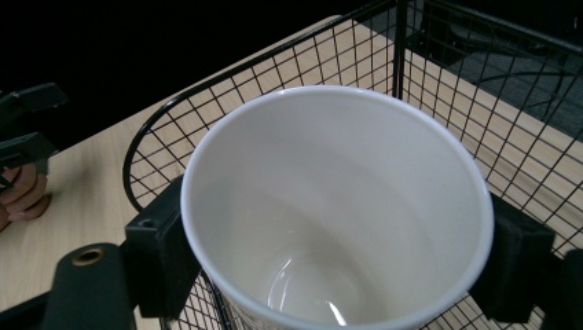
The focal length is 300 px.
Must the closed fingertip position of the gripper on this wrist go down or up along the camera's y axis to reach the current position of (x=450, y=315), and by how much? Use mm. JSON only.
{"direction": "down", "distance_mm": 100}

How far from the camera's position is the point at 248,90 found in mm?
425

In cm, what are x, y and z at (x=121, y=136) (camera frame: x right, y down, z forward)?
(-24.0, -4.0, 42.1)

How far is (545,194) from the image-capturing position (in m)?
0.24

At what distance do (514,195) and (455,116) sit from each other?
10.1cm

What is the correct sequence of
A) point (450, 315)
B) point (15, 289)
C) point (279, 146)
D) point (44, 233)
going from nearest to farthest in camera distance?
point (279, 146) < point (450, 315) < point (15, 289) < point (44, 233)

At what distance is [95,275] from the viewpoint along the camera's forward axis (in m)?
0.05

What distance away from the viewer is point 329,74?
0.40 m

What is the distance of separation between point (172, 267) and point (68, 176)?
1.385 ft

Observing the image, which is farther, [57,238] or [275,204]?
[57,238]

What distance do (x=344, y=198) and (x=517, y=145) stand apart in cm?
25.5

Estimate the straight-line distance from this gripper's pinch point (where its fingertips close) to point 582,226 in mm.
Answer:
241

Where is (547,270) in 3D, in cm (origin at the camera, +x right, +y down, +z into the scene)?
(5.3, 2.2, 6.2)

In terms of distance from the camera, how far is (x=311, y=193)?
0.370ft

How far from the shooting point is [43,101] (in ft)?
1.10

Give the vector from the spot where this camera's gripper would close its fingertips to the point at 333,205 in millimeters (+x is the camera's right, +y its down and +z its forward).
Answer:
(8, 10, 6)

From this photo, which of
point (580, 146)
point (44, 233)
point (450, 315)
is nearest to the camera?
point (450, 315)

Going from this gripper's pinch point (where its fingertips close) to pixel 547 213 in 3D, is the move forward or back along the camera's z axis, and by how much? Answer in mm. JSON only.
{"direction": "forward", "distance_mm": 123}

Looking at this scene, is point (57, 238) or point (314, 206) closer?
point (314, 206)

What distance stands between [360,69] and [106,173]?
1.170ft

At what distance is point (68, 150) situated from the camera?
1.407 feet

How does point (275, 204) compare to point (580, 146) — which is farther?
point (580, 146)

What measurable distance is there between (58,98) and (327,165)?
0.38 m

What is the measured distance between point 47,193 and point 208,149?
428 mm

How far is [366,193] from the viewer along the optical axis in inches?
4.08

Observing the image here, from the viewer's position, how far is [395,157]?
0.09 m

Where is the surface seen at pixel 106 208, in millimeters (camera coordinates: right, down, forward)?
(-214, 51, 345)
